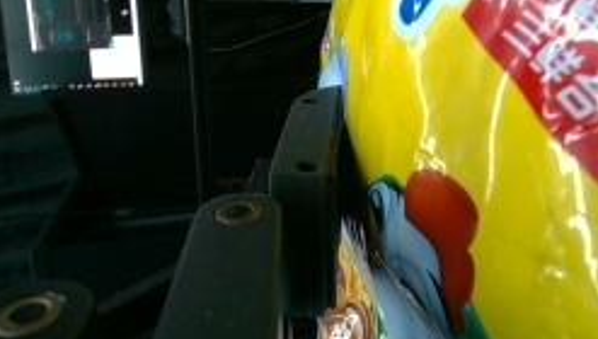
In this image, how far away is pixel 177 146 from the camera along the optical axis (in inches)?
70.22

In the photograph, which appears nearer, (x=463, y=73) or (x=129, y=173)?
(x=463, y=73)

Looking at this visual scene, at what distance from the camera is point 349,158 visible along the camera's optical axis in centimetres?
9.7

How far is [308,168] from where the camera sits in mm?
88

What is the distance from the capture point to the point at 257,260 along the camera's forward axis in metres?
0.071

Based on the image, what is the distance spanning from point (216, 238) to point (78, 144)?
179.6cm

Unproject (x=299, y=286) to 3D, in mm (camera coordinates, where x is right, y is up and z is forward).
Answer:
(0, -20, 90)

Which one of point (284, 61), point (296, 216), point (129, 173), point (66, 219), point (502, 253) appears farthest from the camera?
point (284, 61)

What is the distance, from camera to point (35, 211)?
202.8cm

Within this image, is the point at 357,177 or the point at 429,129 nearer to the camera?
the point at 429,129

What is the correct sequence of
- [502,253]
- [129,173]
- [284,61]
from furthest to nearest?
1. [284,61]
2. [129,173]
3. [502,253]

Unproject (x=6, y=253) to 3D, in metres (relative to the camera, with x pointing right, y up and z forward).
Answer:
(-1.030, -0.291, 2.055)

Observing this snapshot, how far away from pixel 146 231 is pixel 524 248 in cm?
168.0

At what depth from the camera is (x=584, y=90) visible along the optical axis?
5.0 cm

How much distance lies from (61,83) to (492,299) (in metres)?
1.723

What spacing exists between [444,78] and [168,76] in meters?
1.737

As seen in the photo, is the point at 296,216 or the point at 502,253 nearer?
the point at 502,253

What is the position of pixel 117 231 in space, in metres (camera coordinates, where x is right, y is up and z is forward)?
(-0.527, -0.178, 1.657)

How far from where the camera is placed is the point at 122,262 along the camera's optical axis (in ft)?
5.276

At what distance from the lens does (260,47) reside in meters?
1.934

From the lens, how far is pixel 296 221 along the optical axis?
8.7cm

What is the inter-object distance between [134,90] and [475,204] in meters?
1.723

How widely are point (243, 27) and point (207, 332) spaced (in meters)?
1.898
